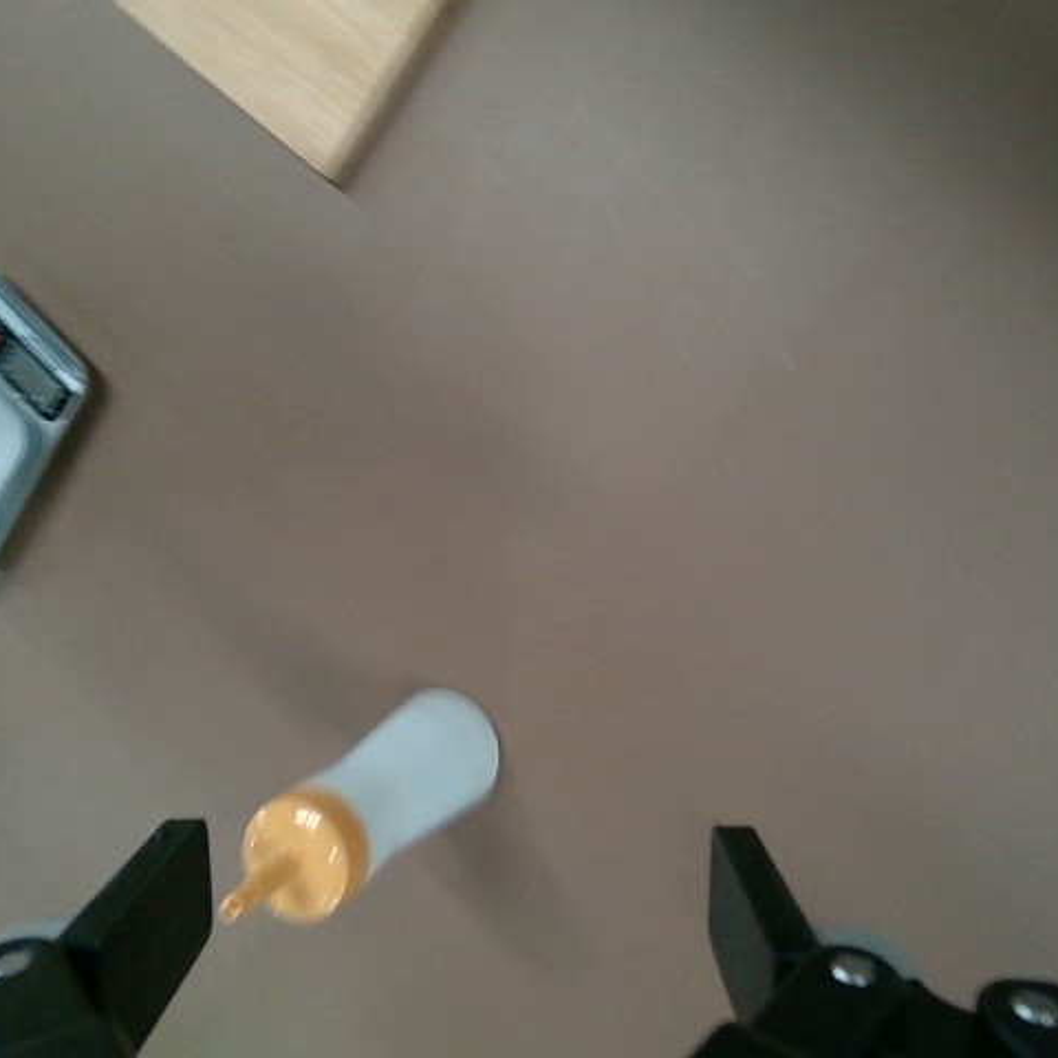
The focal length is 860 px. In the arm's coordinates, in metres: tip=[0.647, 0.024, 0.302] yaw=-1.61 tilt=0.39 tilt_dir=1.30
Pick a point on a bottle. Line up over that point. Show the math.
Bottle: pixel (422, 770)
Going straight down, the gripper lands at: (713, 630)
Gap right in the image: about -0.139 m
Gap up in the image: about -0.070 m
Image right, in the arm's axes = (cos(yaw), sin(yaw)) = (cos(-1.61), sin(-1.61)) = (-0.039, -0.999)
Image up, in the arm's axes = (-sin(yaw), cos(yaw)) = (0.999, -0.039)
Move = gap right * image right + gap up * image up = -0.139 * (-0.039, -0.999) + (-0.070) * (0.999, -0.039) = (-0.065, 0.142) m
New position = tip + move = (0.647, 0.024) + (-0.065, 0.142) = (0.582, 0.166) m
Distance to move = sqrt((-0.065)^2 + 0.142^2) = 0.156 m
Lined up to begin with (within 0.02 m)? 0.156 >= 0.02, so no
